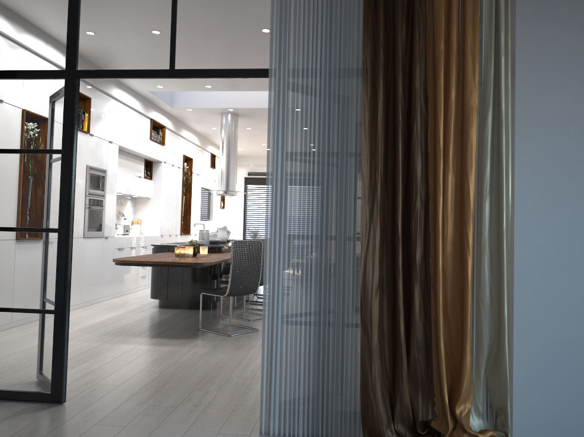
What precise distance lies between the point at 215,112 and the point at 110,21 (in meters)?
6.68

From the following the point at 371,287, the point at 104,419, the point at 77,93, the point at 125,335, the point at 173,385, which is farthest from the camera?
the point at 125,335

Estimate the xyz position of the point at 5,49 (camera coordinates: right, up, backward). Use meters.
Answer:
(-1.90, 1.12, -3.46)

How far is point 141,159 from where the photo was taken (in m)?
9.61

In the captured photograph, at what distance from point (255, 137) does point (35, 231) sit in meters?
9.60

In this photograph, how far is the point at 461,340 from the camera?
9.05 ft

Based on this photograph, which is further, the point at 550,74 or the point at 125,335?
the point at 125,335

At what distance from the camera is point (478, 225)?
9.30ft

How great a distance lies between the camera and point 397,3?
9.30ft

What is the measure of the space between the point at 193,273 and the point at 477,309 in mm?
4900

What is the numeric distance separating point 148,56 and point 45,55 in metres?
0.70

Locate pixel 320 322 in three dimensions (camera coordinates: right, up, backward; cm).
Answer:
(16, -58, -293)

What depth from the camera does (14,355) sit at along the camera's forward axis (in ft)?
11.2

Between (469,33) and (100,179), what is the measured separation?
5.75 meters

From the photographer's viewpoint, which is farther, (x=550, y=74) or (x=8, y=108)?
(x=8, y=108)

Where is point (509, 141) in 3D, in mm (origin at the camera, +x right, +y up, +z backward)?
(1179, 418, -2834)

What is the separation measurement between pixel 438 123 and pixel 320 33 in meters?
0.85

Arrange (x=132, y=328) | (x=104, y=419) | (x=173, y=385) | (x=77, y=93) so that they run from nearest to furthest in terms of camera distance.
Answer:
1. (x=104, y=419)
2. (x=77, y=93)
3. (x=173, y=385)
4. (x=132, y=328)

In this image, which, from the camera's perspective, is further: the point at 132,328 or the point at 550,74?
the point at 132,328

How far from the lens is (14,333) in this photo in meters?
3.40

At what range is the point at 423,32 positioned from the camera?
113 inches

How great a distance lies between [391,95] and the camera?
2865mm

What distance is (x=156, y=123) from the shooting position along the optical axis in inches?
384
